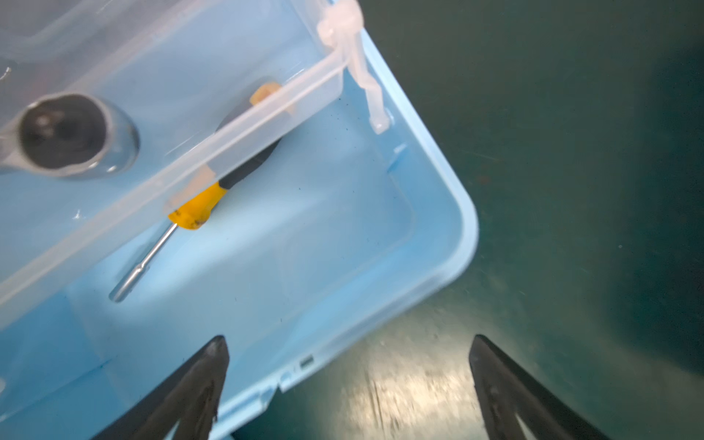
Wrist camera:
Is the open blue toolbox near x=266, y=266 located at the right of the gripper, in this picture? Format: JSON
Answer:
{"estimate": false}
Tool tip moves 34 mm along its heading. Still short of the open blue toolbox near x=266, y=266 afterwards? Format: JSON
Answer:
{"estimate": true}
